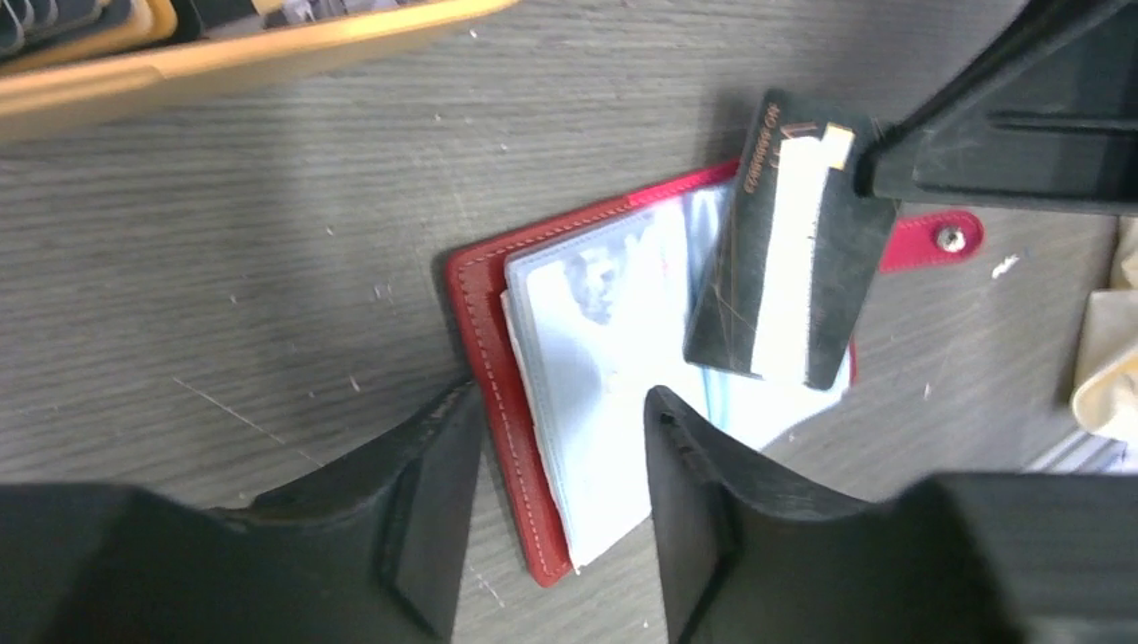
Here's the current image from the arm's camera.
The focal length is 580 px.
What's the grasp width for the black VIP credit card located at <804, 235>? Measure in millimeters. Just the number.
50
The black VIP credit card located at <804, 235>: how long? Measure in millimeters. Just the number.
84
